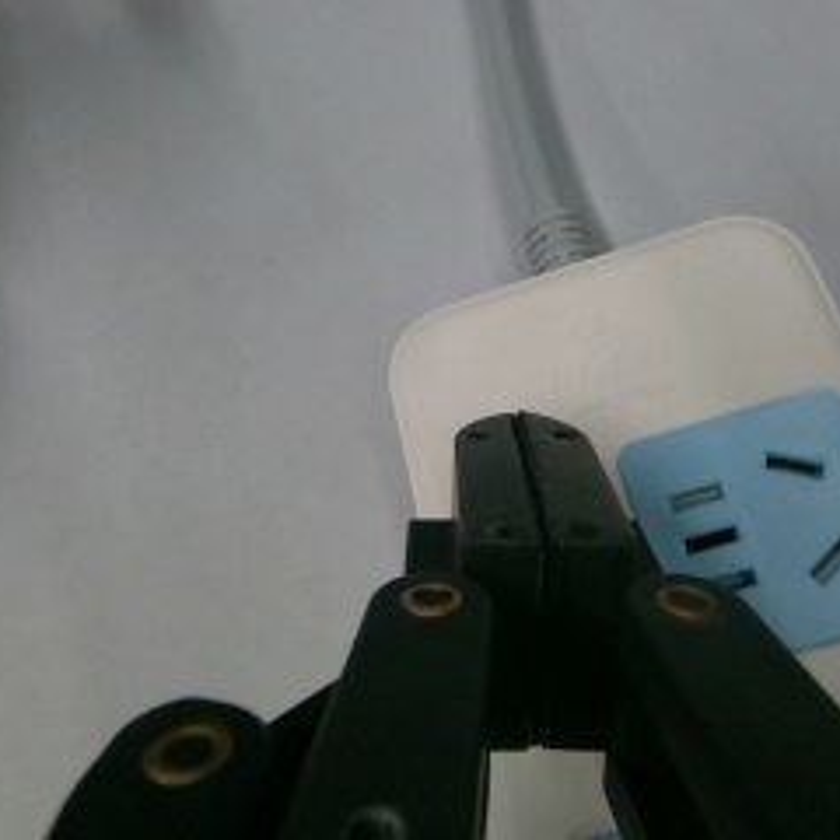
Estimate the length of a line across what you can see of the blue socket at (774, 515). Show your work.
True span ≈ 3.3 cm
Edges: (740, 412), (817, 645)
Span in the image = sqrt((817 - 740)^2 + (645 - 412)^2) = 245 px
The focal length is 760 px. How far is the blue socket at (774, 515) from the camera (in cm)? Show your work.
Depth = focal length * true span / span in the image = 760 * 3.3 / 245 = 10.2 cm
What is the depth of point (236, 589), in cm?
15.1
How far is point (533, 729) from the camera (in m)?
0.075
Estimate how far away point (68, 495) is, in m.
0.168
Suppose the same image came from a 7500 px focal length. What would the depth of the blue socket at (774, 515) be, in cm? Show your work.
Depth = focal length * true span / span in the image = 7500 * 3.3 / 245 = 101.0 cm
